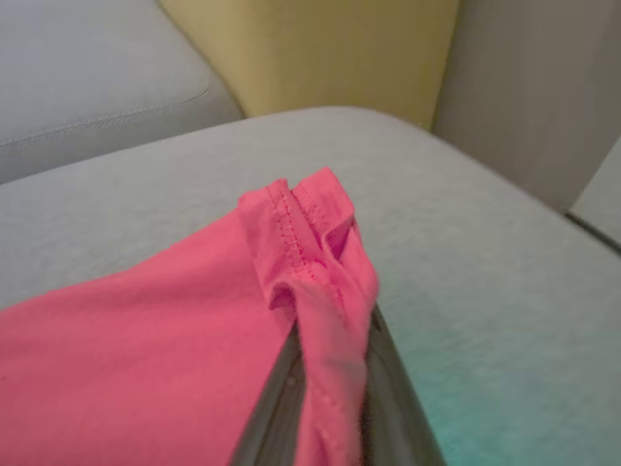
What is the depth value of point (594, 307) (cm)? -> 13.7 centimetres
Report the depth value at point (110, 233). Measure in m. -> 0.185 metres
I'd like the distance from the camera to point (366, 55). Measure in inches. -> 16.7 inches
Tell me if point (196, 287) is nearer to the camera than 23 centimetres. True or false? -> True
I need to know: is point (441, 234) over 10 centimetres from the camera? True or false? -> True
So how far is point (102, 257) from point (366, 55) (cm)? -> 39.3 centimetres
